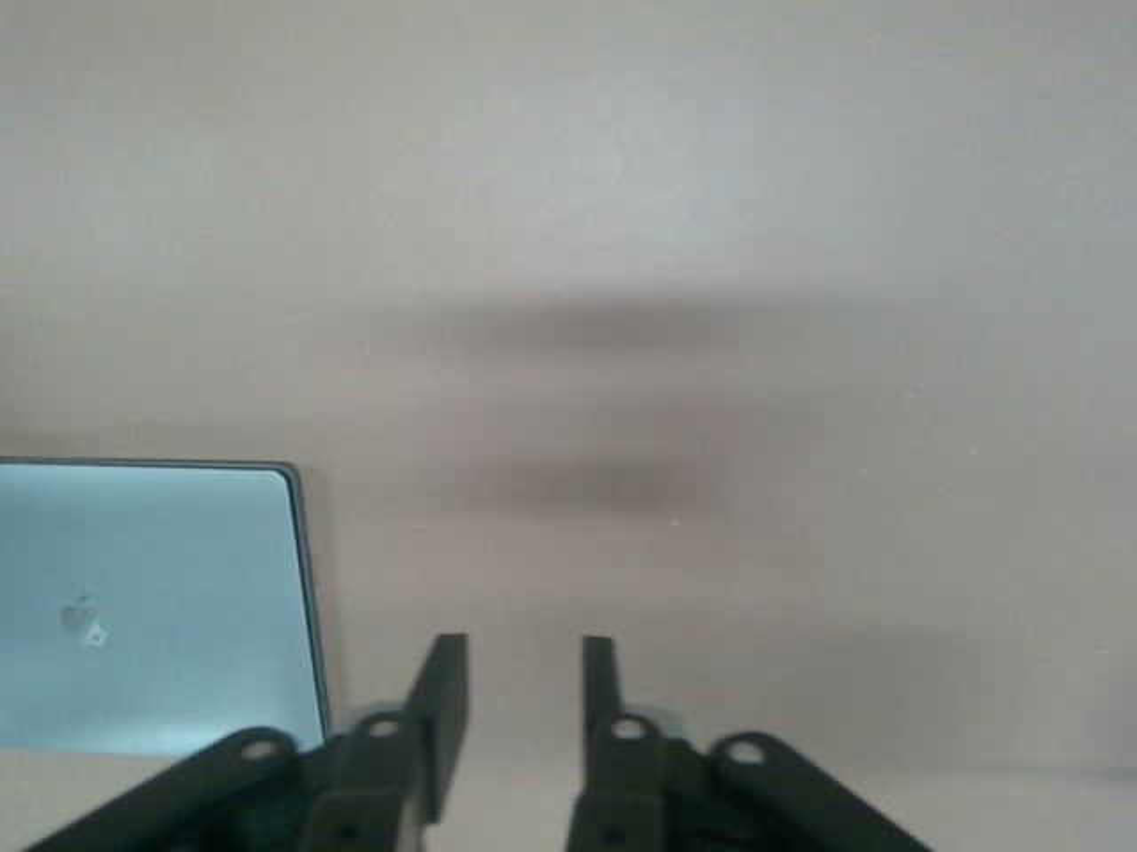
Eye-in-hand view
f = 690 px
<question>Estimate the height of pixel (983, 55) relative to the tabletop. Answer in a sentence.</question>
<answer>Measured up from the tabletop, pixel (983, 55) is at 0.000 m.</answer>
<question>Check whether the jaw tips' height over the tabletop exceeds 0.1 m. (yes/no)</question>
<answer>yes</answer>
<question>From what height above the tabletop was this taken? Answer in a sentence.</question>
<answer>The lens's height over the tabletop is 0.382 m.</answer>
